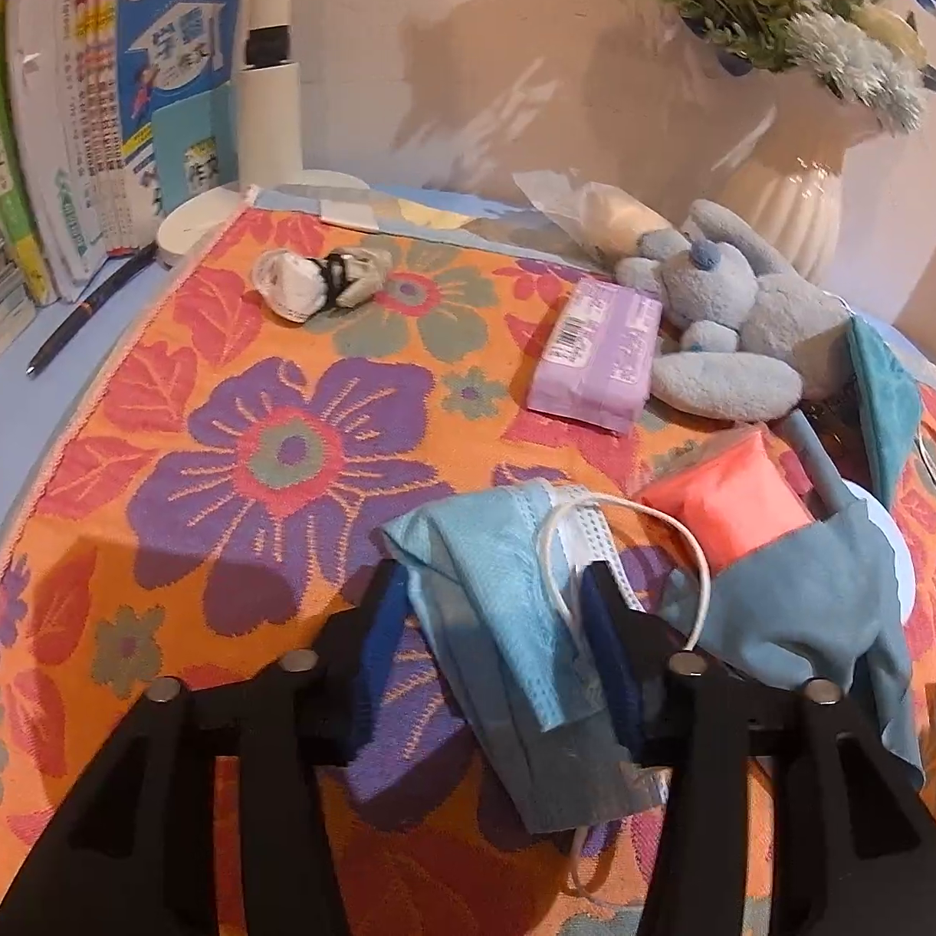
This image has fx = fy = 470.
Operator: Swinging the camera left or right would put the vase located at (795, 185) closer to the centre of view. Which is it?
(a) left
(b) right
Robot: (b) right
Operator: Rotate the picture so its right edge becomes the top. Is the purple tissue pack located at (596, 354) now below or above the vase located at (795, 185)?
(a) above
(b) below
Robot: (b) below
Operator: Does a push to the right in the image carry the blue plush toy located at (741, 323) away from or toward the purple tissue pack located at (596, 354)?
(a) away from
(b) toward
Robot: (a) away from
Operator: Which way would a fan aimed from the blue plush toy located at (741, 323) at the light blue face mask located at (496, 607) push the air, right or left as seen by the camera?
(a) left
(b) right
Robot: (a) left
